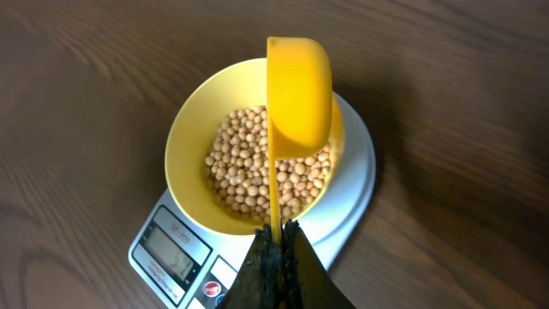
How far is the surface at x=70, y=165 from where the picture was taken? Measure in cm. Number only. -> 33.0
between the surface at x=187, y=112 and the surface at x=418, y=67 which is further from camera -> surface at x=418, y=67
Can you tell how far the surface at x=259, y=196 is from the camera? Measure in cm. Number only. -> 19.6
